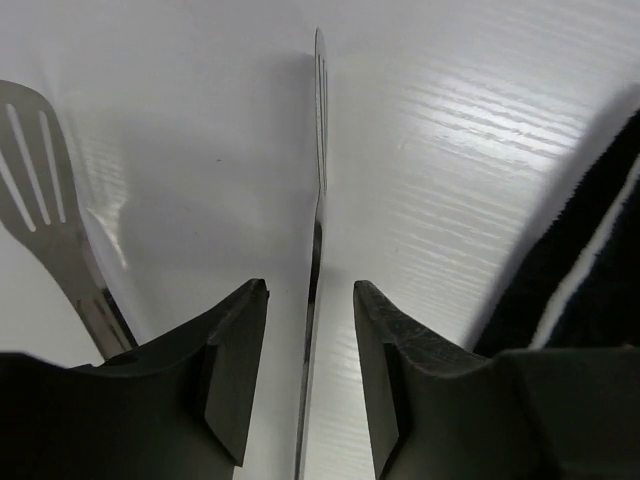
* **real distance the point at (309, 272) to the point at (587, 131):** 12.8 centimeters
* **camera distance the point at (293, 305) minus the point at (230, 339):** 8.2 centimeters
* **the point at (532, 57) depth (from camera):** 15.3 centimeters
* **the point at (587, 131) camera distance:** 15.6 centimeters
